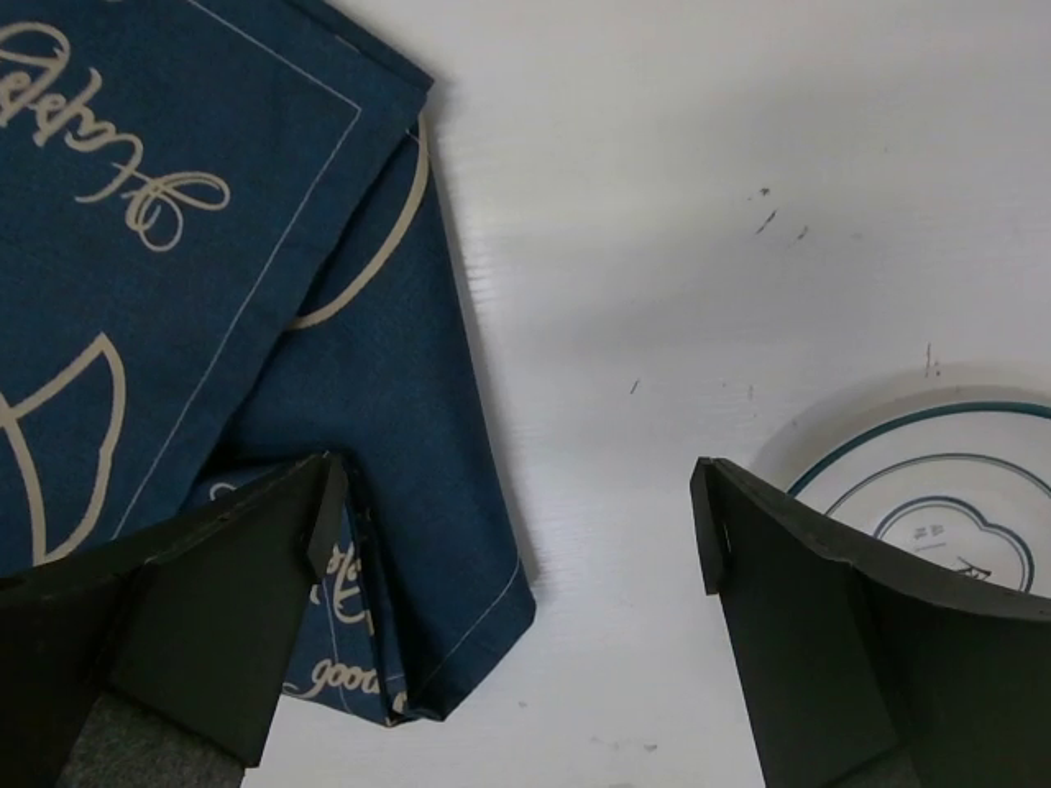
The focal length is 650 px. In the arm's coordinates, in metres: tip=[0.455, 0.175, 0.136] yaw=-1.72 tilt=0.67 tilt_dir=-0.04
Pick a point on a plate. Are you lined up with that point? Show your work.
Plate: pixel (895, 476)
Where the gripper would land if lowered vertically: (552, 379)
Gap right in the picture ≈ 0.141 m
Gap up in the picture ≈ -0.038 m
Picture right, in the arm's axes = (cos(yaw), sin(yaw)) = (cos(-1.72), sin(-1.72)) = (-0.149, -0.989)
Picture up, in the arm's axes = (-sin(yaw), cos(yaw)) = (0.989, -0.149)
Move = gap right × picture right + gap up × picture up = 0.141 × (-0.149, -0.989) + (-0.038) × (0.989, -0.149) = (-0.059, -0.134) m
New position = tip + move = (0.455, 0.175) + (-0.059, -0.134) = (0.396, 0.041) m
Distance to move = √((-0.059)² + (-0.134)²) = 0.146 m
Lined up (within 0.02 m)? 0.146 ≥ 0.02, so no
